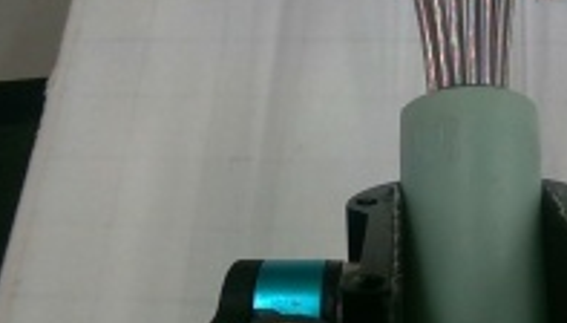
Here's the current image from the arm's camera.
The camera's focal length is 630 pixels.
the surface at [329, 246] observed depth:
16.3 cm
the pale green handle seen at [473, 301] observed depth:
7.4 cm
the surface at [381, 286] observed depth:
6.5 cm
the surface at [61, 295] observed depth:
17.4 cm
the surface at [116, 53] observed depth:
20.3 cm
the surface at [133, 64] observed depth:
20.0 cm
